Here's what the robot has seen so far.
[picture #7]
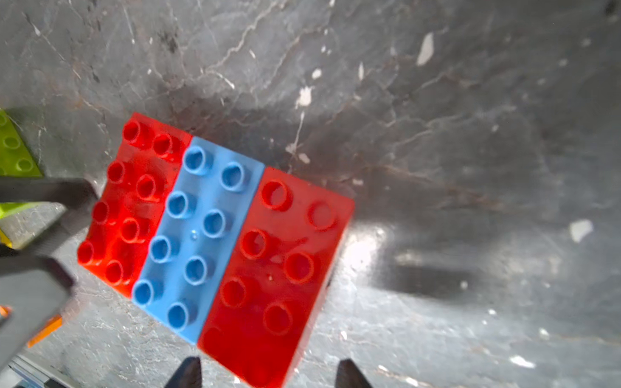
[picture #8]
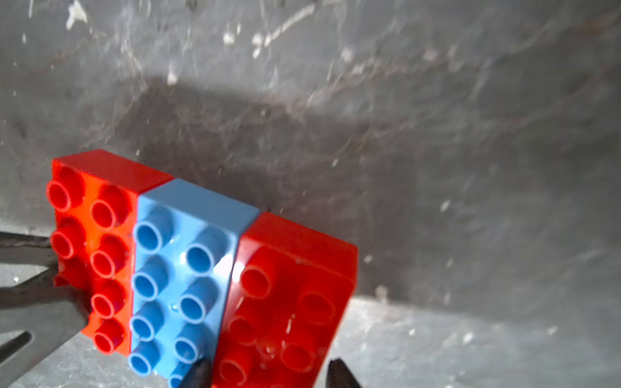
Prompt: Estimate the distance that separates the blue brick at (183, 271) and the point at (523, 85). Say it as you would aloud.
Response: eleven centimetres

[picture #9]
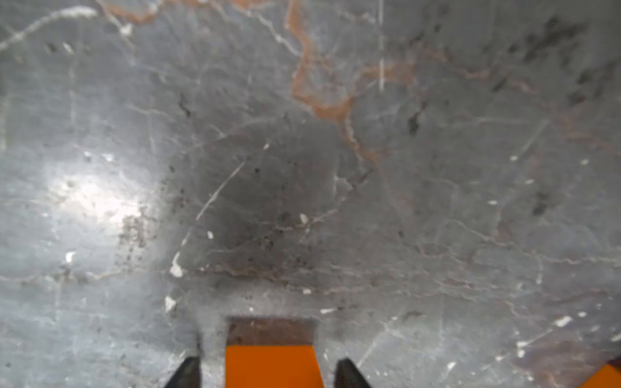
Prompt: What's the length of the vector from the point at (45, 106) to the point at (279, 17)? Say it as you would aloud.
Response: five centimetres

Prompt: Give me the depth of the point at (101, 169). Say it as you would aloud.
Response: six centimetres

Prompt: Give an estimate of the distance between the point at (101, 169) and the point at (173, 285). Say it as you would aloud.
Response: four centimetres

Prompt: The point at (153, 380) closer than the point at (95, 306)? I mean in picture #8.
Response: no

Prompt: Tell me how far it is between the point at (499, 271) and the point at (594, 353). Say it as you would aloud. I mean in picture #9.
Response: eight centimetres

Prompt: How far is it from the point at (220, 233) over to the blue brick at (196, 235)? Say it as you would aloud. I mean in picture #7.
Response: one centimetre

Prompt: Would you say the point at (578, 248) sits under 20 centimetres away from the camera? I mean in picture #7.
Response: yes

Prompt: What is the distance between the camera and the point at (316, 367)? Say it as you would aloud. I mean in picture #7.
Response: fourteen centimetres

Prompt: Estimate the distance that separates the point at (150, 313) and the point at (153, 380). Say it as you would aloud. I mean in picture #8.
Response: eleven centimetres

